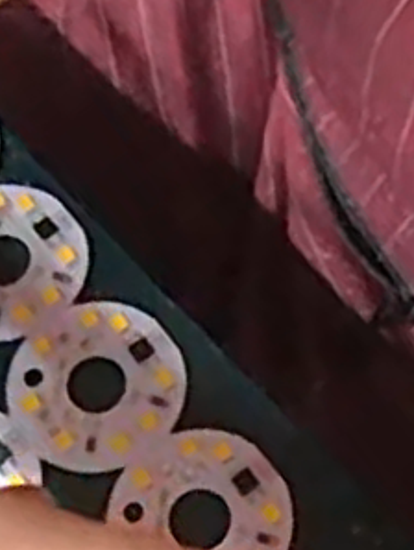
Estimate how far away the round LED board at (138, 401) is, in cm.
20.2
